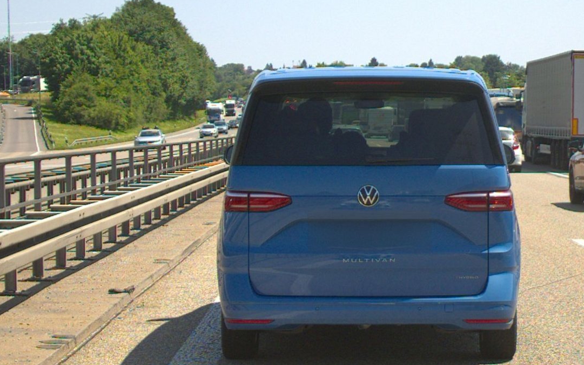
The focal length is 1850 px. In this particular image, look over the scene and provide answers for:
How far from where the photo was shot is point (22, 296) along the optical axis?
15140 millimetres

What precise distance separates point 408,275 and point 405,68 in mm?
1355

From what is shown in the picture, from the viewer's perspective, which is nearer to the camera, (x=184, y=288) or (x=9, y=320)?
(x=9, y=320)

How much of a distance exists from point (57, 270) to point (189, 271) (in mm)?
2319

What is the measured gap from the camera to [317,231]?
10.9 metres

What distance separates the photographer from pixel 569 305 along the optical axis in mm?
15284

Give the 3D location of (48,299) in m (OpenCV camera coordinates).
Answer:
(-1.94, 0.93, 14.94)

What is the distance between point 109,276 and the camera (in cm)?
1698

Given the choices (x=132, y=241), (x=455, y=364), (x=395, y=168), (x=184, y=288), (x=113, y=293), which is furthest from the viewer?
(x=132, y=241)

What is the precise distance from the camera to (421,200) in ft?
35.6

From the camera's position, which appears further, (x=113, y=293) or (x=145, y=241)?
(x=145, y=241)

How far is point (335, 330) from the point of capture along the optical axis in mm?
10763

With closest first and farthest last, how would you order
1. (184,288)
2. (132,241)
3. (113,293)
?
(113,293), (184,288), (132,241)

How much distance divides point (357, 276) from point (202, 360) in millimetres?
1529

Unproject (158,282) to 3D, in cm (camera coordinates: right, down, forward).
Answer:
(-120, 90, 1683)

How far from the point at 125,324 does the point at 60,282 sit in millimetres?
2506

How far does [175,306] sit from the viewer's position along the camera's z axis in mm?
15105

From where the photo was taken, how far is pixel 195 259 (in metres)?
20.3

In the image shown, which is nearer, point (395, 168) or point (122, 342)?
point (395, 168)

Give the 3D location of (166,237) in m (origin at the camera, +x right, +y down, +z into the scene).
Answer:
(-1.54, 0.67, 22.91)

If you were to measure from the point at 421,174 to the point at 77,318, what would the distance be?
3.83 m

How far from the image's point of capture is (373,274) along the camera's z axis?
10833 millimetres

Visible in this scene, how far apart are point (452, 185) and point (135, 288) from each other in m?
5.60
